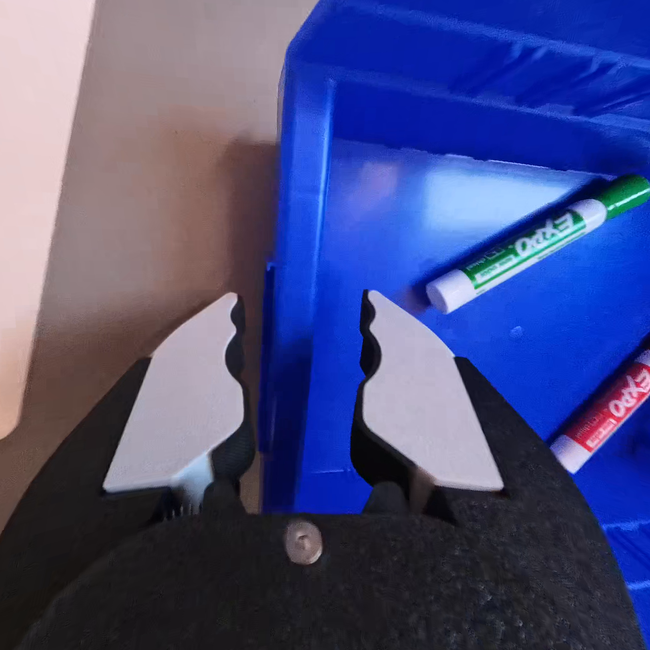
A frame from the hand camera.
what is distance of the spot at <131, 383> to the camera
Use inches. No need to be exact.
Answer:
3 in
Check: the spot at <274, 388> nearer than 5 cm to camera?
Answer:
No
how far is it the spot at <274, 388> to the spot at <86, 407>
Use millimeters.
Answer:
109 mm
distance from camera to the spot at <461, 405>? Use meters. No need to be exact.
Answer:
0.08 m
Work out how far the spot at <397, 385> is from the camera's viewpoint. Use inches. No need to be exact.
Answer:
3 in
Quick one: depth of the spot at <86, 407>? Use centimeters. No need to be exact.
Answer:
16 cm
